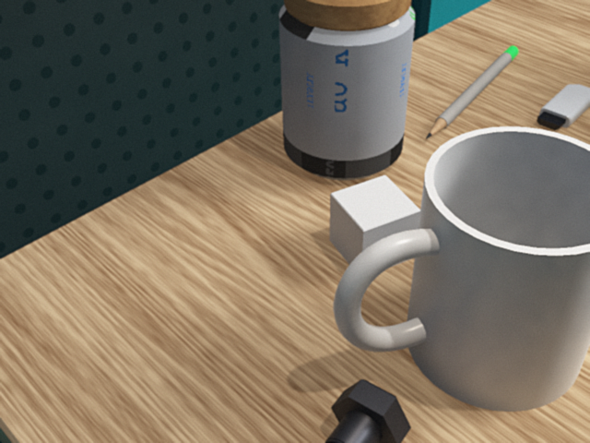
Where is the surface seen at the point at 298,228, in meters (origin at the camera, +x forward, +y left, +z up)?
(0.368, -0.002, -0.003)

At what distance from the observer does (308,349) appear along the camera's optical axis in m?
0.31

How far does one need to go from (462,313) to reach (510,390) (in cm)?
4.1

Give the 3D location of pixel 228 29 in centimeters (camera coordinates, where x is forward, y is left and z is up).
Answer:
(70.1, 6.4, 18.4)

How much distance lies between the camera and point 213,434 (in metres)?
0.28

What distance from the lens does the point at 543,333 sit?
25.4 centimetres

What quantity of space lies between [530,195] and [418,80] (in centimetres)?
19.5

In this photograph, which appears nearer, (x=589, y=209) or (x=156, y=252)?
(x=589, y=209)

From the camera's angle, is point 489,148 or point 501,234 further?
point 501,234

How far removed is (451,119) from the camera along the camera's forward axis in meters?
0.43

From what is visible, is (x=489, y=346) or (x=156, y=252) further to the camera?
(x=156, y=252)

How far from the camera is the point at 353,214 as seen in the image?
1.078 ft

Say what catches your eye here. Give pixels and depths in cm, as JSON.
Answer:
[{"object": "pen", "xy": [473, 90], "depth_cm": 45.1}, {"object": "cube", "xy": [369, 216], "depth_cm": 32.8}]

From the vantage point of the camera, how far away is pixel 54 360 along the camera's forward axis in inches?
12.10

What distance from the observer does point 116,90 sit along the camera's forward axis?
64.3cm

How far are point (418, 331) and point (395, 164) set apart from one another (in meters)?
0.14

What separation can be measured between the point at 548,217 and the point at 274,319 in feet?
0.41

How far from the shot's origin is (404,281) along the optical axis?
0.34m
